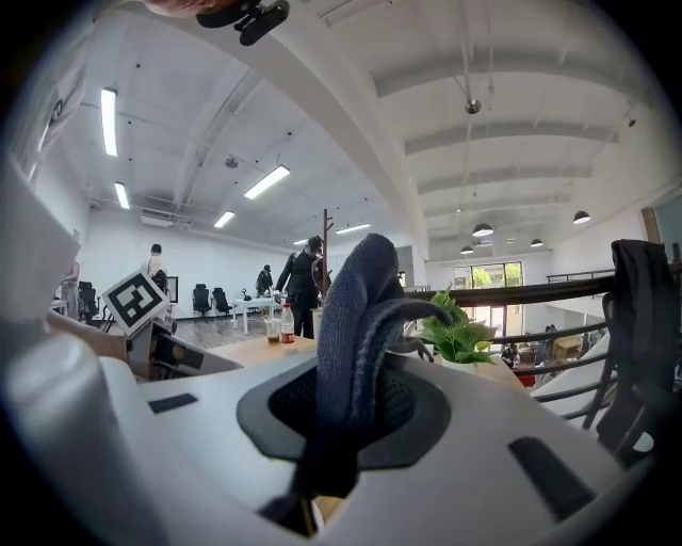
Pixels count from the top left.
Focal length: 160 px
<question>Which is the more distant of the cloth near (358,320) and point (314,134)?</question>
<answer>point (314,134)</answer>
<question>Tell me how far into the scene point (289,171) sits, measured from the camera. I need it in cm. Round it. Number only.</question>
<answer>223</answer>
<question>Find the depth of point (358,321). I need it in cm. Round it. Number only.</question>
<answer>8</answer>
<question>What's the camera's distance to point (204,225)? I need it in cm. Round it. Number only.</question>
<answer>417</answer>
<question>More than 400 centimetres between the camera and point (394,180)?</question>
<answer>No.</answer>
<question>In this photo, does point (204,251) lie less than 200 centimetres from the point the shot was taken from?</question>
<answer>No.</answer>
